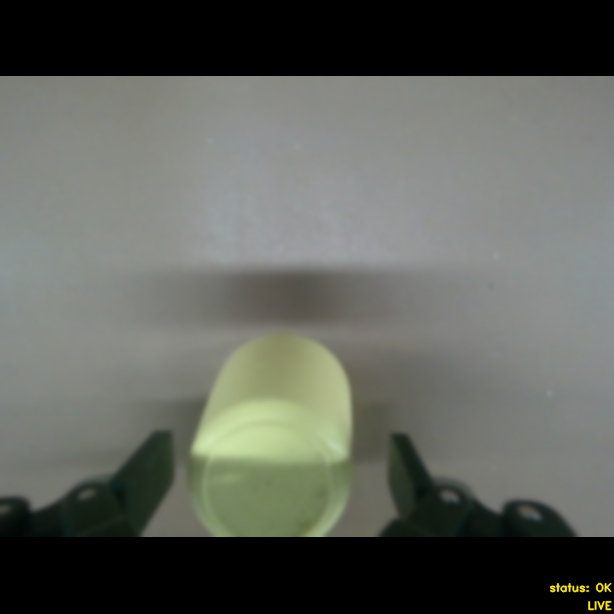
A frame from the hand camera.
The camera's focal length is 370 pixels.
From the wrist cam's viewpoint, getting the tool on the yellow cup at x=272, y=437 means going up.
